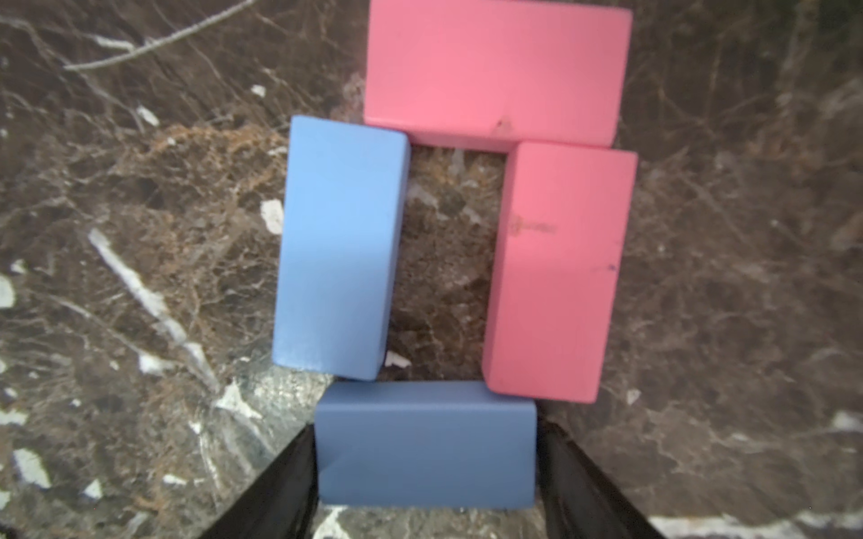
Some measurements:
Check whether the width of the blue block at pixel 349,161 is under 40 millimetres.
A. No B. Yes
B. Yes
Report the depth value at the blue block at pixel 349,161.
A. 114 millimetres B. 48 millimetres C. 74 millimetres
C. 74 millimetres
